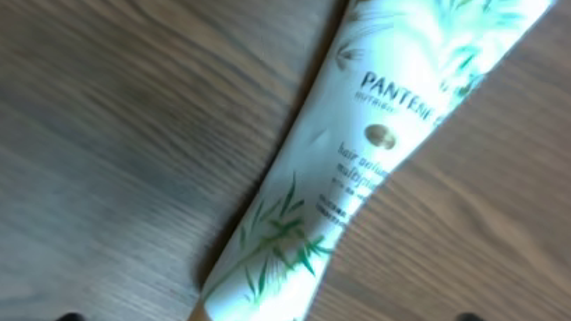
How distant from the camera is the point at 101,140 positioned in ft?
0.667

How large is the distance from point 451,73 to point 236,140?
9.5 centimetres

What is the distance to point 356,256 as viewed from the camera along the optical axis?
23.9cm

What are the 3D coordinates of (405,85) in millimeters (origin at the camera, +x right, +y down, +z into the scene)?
(44, -27, 169)

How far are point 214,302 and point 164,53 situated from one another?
109mm

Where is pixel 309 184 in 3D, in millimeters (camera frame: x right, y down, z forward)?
(9, 10, 185)

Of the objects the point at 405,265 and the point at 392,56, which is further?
the point at 405,265

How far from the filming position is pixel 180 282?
0.232 m

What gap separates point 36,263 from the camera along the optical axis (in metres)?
0.219

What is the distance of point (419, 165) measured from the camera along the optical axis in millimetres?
226

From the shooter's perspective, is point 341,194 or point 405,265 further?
point 405,265

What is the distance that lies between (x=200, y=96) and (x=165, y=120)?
0.064 ft

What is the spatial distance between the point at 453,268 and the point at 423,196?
4.9 cm

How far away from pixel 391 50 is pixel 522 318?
190mm

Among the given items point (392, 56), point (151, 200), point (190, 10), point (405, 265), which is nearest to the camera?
point (392, 56)

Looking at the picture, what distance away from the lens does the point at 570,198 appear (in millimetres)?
242

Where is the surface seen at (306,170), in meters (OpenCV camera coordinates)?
(0.008, 0.005, 0.189)

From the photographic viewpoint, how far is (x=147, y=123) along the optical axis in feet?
0.668

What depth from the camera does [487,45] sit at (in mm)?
181

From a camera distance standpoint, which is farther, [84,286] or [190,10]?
[84,286]

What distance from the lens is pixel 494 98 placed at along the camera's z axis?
21.9 centimetres

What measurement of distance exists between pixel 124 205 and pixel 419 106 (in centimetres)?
14.1

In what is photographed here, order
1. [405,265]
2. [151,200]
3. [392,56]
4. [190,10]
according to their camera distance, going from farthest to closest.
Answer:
[405,265] > [151,200] > [190,10] > [392,56]
